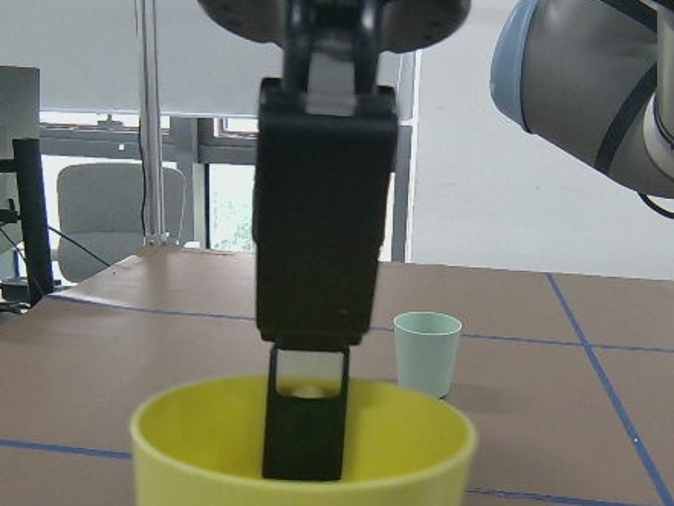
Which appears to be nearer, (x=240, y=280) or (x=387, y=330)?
(x=387, y=330)

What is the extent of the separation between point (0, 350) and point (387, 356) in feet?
1.57

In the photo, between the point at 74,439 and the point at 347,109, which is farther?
the point at 74,439

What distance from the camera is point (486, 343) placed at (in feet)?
3.17

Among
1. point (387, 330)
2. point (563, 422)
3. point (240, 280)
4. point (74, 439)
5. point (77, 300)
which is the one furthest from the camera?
point (240, 280)

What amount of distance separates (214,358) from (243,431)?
707mm

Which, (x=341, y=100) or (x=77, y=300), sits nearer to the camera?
(x=341, y=100)

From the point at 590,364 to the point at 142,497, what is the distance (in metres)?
0.85

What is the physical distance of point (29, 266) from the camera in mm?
1184

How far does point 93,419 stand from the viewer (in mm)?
720

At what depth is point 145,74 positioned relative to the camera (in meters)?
1.37

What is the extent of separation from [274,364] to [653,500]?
1.811 feet

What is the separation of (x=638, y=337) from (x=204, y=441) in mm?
953

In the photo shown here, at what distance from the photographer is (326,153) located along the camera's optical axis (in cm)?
13.6

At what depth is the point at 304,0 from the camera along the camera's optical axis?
162mm

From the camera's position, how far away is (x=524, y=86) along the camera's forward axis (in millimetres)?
500

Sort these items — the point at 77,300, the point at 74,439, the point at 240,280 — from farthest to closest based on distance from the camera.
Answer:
1. the point at 240,280
2. the point at 77,300
3. the point at 74,439

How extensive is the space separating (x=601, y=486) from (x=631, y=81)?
0.36m

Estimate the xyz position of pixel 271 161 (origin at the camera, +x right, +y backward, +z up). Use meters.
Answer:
(-0.013, -0.137, 0.018)

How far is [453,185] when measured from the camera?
8.435 ft

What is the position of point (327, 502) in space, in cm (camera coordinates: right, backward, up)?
(-0.2, -12.8, -4.5)

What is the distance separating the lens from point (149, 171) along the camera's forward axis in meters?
1.40

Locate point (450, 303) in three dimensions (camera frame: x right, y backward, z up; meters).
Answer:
(0.182, -1.136, -0.081)
